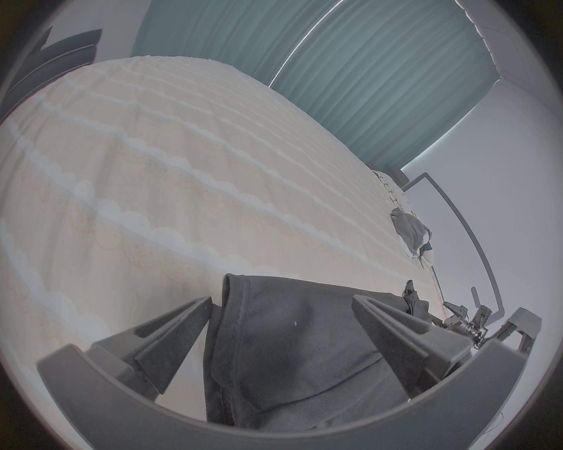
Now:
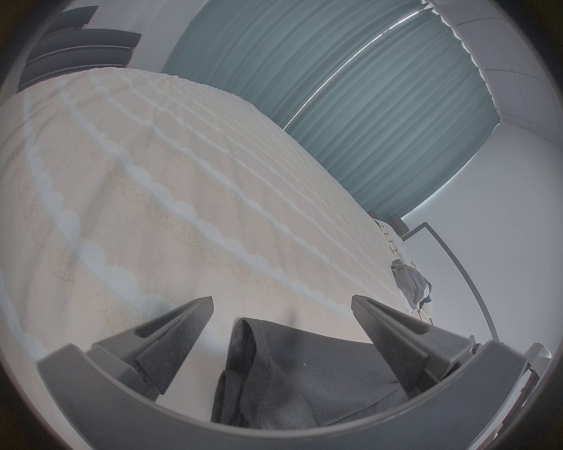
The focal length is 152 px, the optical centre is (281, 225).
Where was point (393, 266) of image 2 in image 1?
[392, 214]
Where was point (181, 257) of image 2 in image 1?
[182, 198]
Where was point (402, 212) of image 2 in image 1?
[402, 163]
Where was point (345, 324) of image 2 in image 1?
[340, 255]
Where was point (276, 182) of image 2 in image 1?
[263, 134]
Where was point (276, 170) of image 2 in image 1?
[262, 124]
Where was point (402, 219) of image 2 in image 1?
[402, 170]
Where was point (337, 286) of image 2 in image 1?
[330, 222]
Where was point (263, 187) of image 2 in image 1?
[250, 139]
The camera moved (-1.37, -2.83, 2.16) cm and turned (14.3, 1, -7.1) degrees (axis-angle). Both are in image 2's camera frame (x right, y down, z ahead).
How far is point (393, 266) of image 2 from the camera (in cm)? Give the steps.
In image 1: (392, 214)
Lens distortion: too large to triangulate
Depth: about 64.6 cm
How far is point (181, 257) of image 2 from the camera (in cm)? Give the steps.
In image 1: (182, 198)
Lens distortion: too large to triangulate
Depth: about 9.9 cm
